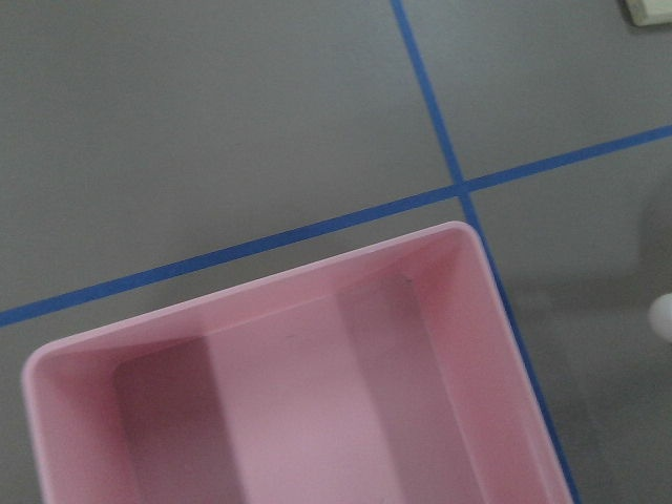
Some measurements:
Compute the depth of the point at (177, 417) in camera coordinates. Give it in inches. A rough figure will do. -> Roughly 13 inches
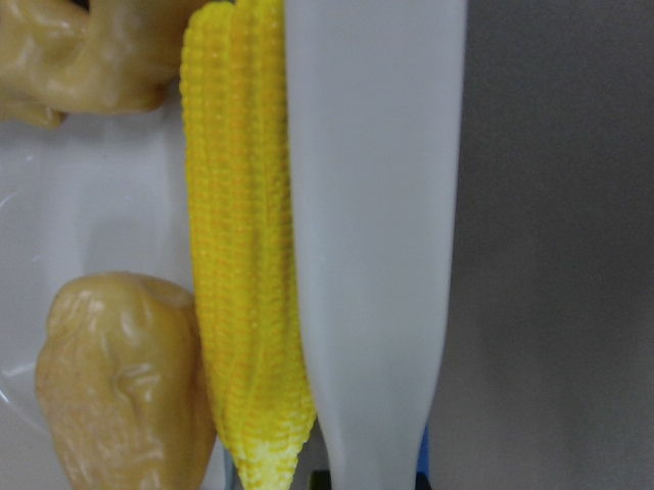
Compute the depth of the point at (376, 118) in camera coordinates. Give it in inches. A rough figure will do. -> Roughly 4 inches
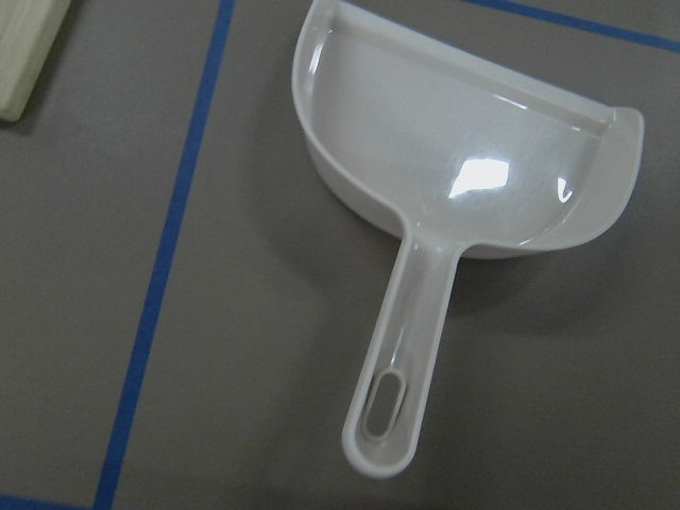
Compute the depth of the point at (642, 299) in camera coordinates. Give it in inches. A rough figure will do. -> Roughly 13 inches
